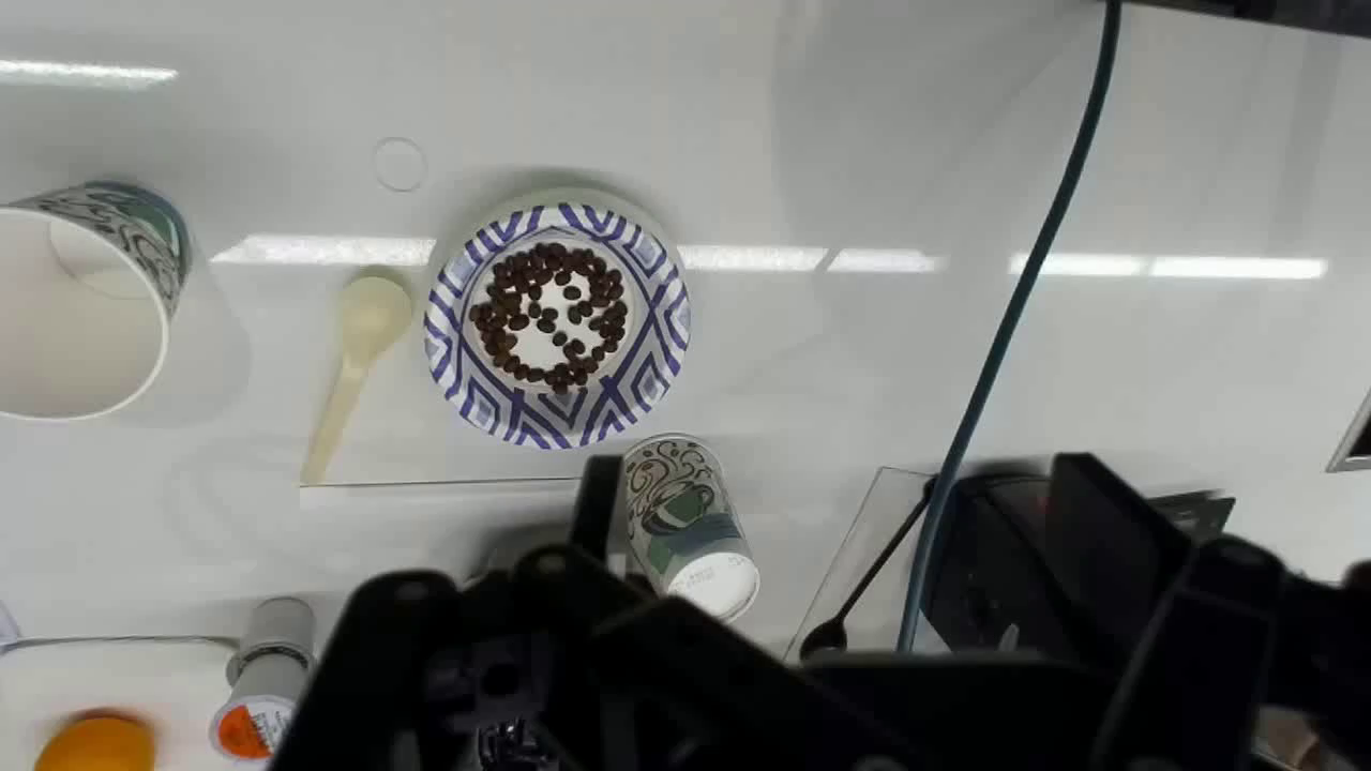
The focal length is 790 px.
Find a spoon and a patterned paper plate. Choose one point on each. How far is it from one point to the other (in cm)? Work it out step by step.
Spoon: pixel (373, 303), depth ≈ 44.6 cm
Patterned paper plate: pixel (516, 410), depth ≈ 47.0 cm
Offset in the image plane ≈ 9.8 cm
Depth offset = 47.0 − 44.6 = 2.4 cm
Total distance = √(offset in the image plane² + depth offset²) = √(9.8² + 2.4²) = 10.1 cm
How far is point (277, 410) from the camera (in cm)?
46.2
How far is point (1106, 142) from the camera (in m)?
0.533
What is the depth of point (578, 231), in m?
0.457
